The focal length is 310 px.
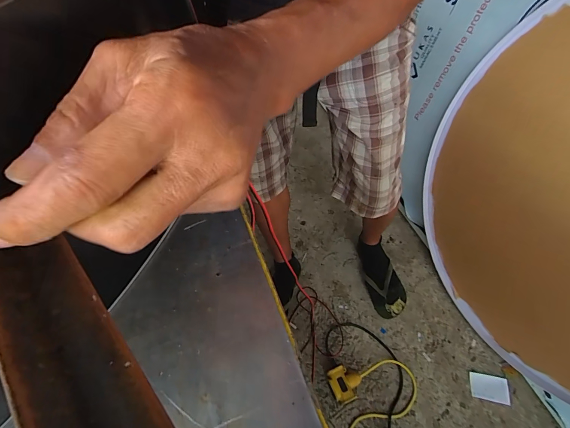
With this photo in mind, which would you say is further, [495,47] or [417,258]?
[417,258]

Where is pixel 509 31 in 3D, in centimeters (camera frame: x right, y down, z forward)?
(53.0, -43.1, 73.9)

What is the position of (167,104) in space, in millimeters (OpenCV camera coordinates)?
(-40, -37, 106)

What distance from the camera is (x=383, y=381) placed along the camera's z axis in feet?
2.768

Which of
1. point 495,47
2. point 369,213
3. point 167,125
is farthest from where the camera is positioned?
point 495,47

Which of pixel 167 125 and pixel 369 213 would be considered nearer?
pixel 167 125

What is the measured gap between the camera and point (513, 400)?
0.801 m

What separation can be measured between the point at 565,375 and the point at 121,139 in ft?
3.700

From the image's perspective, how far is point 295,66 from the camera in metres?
0.196

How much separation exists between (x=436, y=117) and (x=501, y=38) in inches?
9.22

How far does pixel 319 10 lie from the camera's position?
197mm

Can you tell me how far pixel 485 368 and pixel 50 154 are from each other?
3.489 feet

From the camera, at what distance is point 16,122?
14.1 centimetres

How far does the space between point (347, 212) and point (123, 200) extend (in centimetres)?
101.4

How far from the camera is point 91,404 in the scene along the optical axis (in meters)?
0.099

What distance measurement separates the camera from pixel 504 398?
31.56 inches

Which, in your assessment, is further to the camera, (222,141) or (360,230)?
(360,230)

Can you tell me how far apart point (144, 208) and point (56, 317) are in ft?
0.177

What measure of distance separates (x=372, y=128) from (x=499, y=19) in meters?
0.553

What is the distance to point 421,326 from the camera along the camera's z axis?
918 millimetres

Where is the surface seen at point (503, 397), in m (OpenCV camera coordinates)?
(0.561, 0.471, 0.803)

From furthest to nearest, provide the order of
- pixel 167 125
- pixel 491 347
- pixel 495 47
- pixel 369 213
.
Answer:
pixel 491 347 → pixel 495 47 → pixel 369 213 → pixel 167 125

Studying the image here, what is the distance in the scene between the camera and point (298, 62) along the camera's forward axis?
197 millimetres
